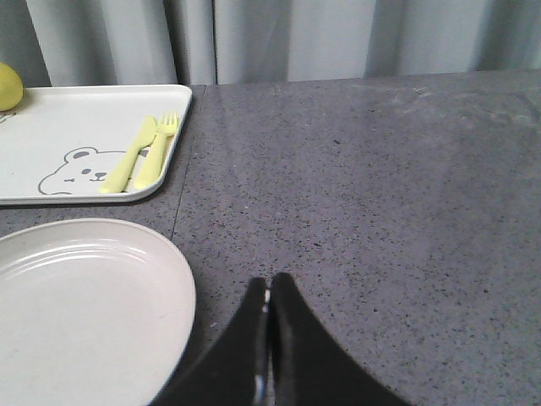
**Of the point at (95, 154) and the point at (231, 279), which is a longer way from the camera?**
The point at (95, 154).

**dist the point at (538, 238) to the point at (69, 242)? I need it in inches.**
15.3 in.

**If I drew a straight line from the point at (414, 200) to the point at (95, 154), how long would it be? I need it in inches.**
13.6 in.

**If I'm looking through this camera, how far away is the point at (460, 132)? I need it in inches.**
19.8 in.

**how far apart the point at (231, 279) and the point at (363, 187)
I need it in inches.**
6.8 in.

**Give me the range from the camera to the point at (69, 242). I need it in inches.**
13.4 in.

